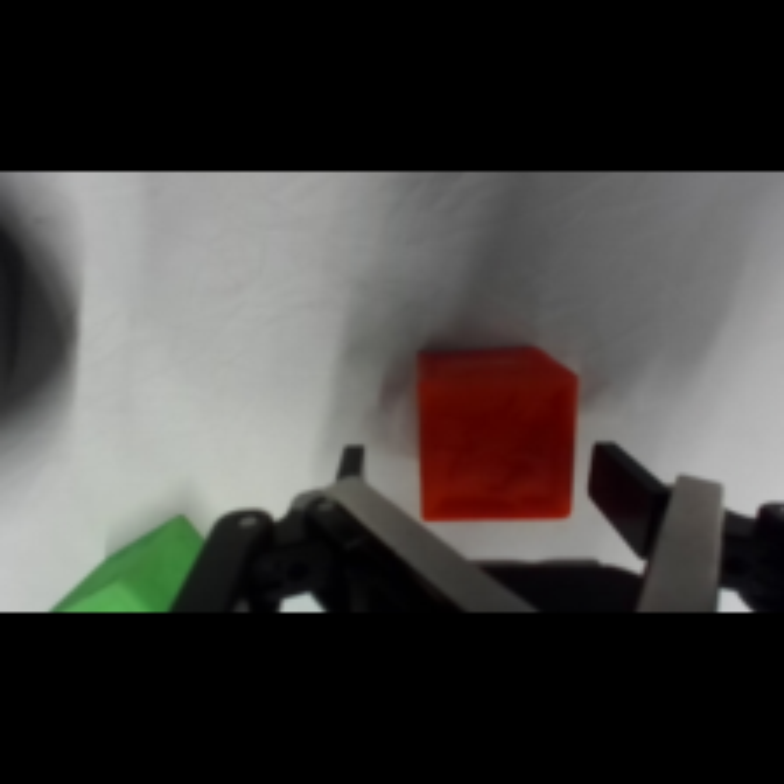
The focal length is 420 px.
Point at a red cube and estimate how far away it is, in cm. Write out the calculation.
Location: (495, 428)
Edge pixels: (421, 434), (572, 434)
Size in the image = 572 - 421 = 151 px
Physical size: about 5.2 cm
Distance = focal length * physical size / size in the image = 420 * 5.2 / 151 = 14.5 cm
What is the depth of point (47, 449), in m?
0.210
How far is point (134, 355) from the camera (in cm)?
19.5
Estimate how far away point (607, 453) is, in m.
0.140
